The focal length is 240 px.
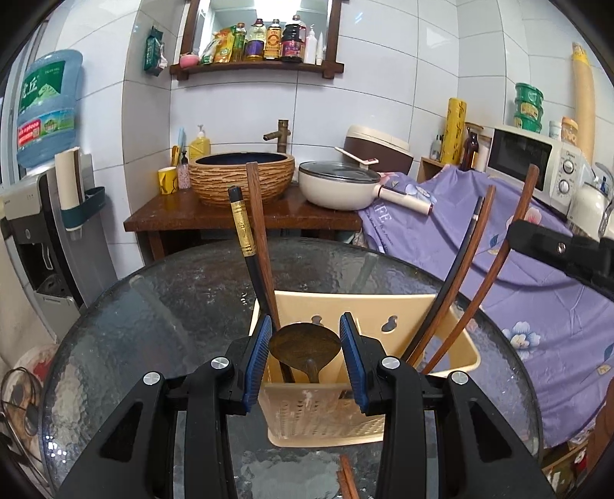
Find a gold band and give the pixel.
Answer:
[242,227]

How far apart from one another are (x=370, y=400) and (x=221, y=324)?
0.302 m

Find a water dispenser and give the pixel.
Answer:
[46,215]

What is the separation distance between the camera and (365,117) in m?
0.961

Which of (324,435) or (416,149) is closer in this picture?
(324,435)

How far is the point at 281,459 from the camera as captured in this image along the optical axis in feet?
0.558

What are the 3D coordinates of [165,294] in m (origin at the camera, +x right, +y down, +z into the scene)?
(-0.249, 0.064, 0.359)

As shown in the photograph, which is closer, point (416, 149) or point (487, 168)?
point (487, 168)

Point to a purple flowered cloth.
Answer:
(537, 307)

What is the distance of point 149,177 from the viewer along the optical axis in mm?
751

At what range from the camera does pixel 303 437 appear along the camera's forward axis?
0.165m

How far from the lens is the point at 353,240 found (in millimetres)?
752

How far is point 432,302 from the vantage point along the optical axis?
16.6 cm

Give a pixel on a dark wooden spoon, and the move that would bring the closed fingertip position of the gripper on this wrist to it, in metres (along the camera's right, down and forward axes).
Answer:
[305,340], offset (0.000, 0.006, -0.018)

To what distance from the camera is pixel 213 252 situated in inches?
19.19

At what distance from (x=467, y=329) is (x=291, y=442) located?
1.131ft

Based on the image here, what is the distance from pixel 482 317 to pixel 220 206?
76.9 cm

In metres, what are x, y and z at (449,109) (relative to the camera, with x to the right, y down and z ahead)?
(0.699, -0.728, 0.827)

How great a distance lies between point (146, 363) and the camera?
0.238 metres

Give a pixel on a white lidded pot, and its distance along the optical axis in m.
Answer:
(338, 184), 0.671 m

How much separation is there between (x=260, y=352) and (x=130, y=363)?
28.1 centimetres

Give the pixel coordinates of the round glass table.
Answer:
[154,307]

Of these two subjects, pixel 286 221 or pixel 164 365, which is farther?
pixel 286 221
